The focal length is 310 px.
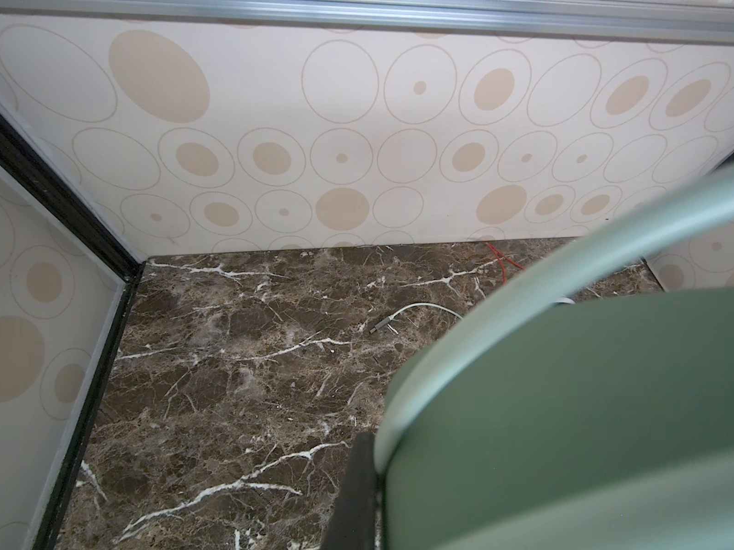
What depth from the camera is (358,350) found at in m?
0.562

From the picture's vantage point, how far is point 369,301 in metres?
0.615

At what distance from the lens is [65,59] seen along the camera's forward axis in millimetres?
376

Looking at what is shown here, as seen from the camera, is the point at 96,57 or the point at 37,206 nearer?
the point at 96,57

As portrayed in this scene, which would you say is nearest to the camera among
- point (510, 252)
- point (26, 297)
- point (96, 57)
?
point (96, 57)

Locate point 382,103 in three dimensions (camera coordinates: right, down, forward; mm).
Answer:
(24, -233, 447)

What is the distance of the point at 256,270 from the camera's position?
2.097ft

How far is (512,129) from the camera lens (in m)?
0.497

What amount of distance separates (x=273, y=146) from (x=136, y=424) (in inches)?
17.64

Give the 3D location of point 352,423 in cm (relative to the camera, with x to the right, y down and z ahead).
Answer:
(-2.2, 22.4, 49.9)

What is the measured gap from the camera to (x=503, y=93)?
1.469 feet

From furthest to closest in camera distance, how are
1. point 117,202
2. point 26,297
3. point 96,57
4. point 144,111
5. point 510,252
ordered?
1. point 510,252
2. point 117,202
3. point 26,297
4. point 144,111
5. point 96,57

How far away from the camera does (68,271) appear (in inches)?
21.09

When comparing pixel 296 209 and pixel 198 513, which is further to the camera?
pixel 296 209

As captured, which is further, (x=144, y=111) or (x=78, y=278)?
(x=78, y=278)

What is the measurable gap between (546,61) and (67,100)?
0.631 meters

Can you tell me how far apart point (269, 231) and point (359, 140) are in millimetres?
260

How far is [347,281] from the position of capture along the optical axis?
63.6cm

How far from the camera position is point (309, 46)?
38.3 cm

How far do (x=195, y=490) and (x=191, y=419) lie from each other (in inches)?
3.63

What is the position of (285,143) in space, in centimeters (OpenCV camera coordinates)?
(-12.5, -19.0, 48.6)

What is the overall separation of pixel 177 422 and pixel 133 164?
0.375 m

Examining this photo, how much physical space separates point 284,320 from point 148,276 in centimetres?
28.1
